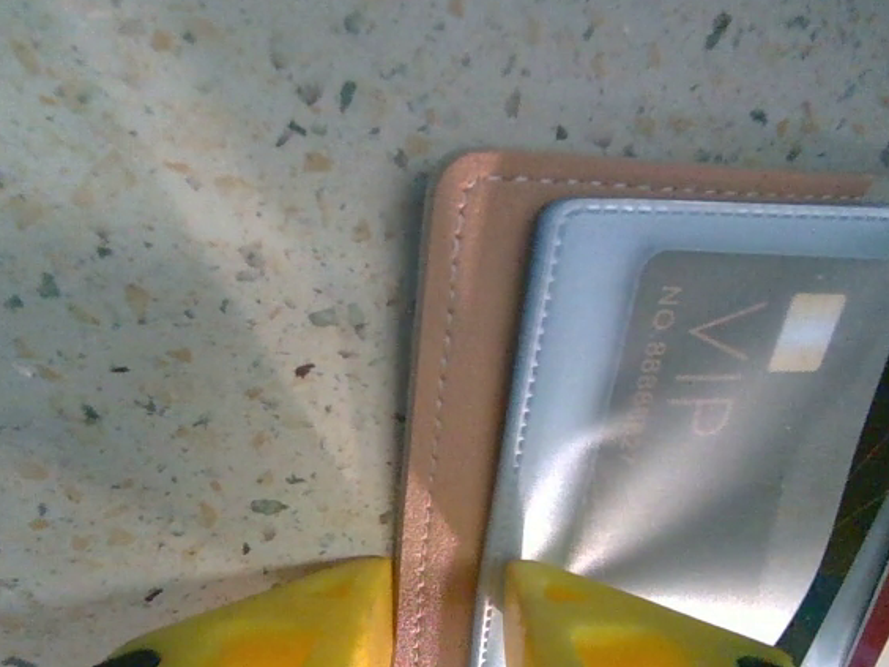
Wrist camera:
**What up/down adjustment of the end effector, in its own frame, centers it on the black VIP credit card near 754,352?**
1.4 inches up in the wrist view.

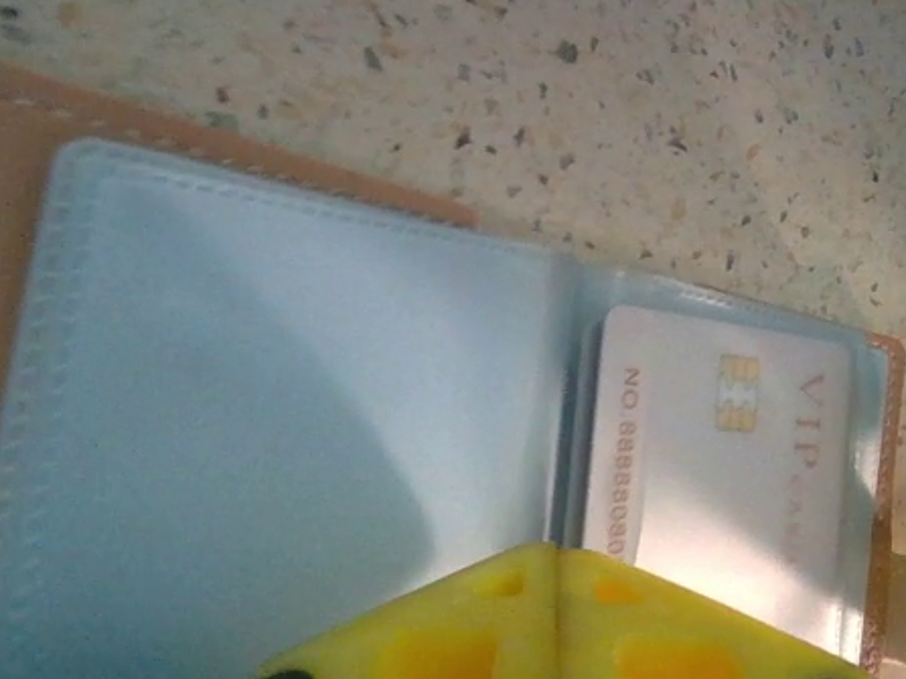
**What up/down adjustment of the end effector, in its own frame, centers it on the card holder near 288,406?**
0.9 inches up in the wrist view.

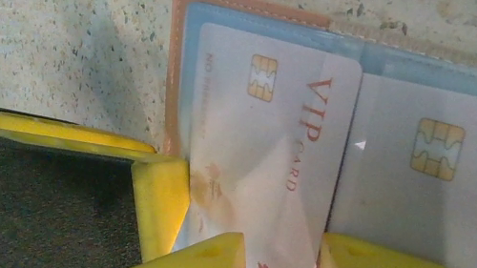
**What up/down adjustment of the end effector, in its own frame, centers it on the white VIP card near 273,104?**
1.0 inches up in the wrist view.

